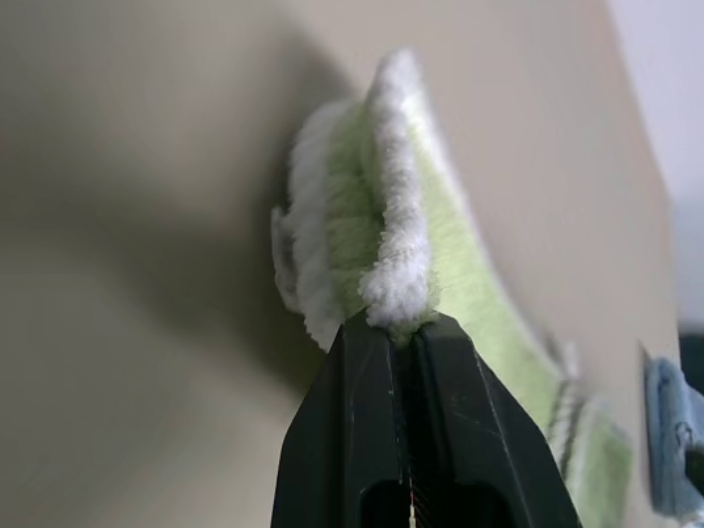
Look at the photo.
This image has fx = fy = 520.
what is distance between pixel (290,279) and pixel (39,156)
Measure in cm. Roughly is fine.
6

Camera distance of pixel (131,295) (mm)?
96

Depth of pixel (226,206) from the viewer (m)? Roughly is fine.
0.11

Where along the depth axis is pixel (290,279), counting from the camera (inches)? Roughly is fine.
5

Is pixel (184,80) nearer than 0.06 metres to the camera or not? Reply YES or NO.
NO

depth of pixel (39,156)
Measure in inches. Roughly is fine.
3

